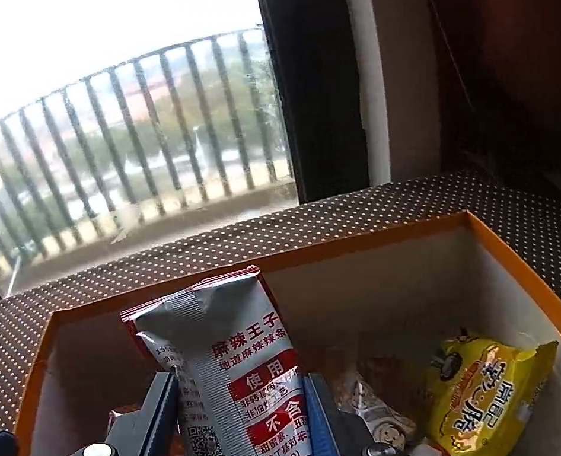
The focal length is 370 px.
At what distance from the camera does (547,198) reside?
41.7 centimetres

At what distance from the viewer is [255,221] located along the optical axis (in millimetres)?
472

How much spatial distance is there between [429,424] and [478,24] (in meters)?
0.41

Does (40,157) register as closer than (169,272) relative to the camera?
No

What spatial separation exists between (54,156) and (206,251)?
1.171ft

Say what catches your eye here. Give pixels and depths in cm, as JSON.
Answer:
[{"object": "silver-and-red snack packet", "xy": [241, 418], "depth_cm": 10.3}, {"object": "orange-rimmed cardboard box", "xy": [513, 284], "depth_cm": 17.8}, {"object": "yellow snack pack", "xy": [484, 400], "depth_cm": 15.4}, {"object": "balcony railing", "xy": [121, 139], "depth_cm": 56.9}]

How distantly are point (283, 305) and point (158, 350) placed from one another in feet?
0.38

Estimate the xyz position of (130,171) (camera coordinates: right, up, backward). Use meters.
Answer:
(-0.257, 0.107, -0.601)

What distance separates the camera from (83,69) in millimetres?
492

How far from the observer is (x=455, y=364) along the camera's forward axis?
7.59 inches

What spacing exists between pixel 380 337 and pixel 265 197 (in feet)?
1.56

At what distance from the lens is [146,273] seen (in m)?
0.41

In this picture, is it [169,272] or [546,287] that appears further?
[169,272]

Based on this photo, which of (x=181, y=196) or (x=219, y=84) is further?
(x=181, y=196)

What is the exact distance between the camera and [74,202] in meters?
0.59

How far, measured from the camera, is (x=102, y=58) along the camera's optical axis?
49.3cm

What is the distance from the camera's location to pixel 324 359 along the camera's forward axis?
0.21 m

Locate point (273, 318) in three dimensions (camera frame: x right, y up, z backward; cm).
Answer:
(-0.2, -3.1, -12.4)
